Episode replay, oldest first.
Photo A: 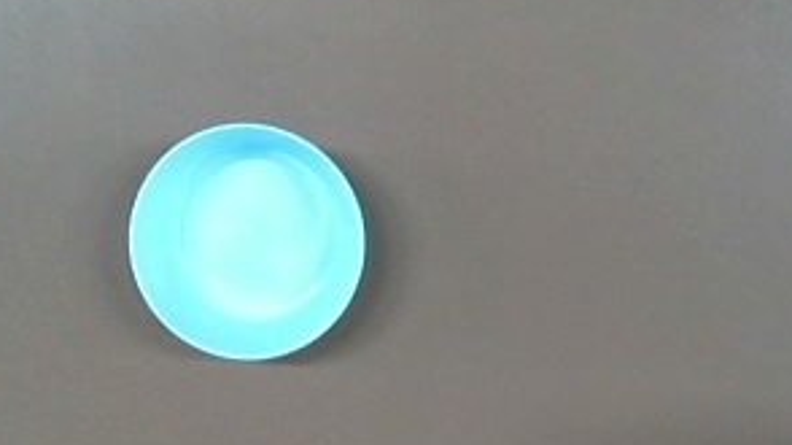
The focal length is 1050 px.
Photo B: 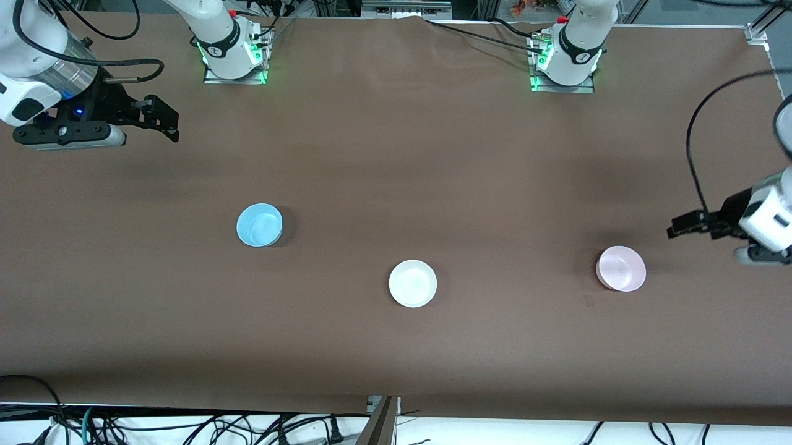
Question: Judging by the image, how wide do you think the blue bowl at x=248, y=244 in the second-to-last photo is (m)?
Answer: 0.125

